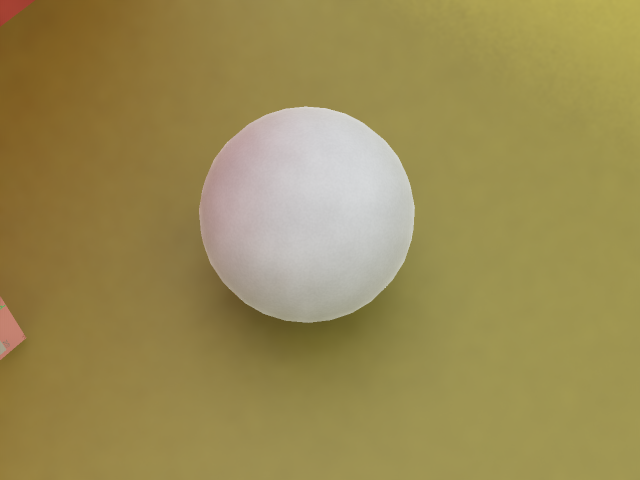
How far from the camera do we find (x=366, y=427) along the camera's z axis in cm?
34.8

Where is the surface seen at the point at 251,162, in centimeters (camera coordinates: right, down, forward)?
(-2.0, -2.3, 31.8)

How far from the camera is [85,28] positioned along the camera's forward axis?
0.42 metres

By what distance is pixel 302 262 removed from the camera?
1.030ft

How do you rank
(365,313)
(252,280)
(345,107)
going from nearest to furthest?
(252,280) → (365,313) → (345,107)

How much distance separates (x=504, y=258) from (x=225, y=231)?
0.11 m

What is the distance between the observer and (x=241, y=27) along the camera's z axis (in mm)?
420

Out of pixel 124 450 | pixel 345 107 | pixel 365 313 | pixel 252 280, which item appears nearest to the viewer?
pixel 252 280

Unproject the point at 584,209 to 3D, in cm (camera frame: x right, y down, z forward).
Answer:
(9.4, -1.1, 38.5)

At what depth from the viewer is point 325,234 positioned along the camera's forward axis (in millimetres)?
312

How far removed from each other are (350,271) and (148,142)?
115 mm

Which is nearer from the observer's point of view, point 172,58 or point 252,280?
point 252,280

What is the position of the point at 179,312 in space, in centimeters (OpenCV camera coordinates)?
(-4.7, 2.4, 36.6)

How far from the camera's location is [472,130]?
1.312 feet

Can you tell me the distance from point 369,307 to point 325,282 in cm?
5.3

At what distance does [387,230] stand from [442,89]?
4.16 inches

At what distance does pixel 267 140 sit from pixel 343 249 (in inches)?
1.56

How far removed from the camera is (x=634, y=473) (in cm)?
34.2

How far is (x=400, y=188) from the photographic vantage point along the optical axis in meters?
0.33

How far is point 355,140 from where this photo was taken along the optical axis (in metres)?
0.32

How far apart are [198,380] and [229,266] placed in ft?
0.16

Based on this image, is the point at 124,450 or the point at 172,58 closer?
the point at 124,450

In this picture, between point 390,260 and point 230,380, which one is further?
point 230,380
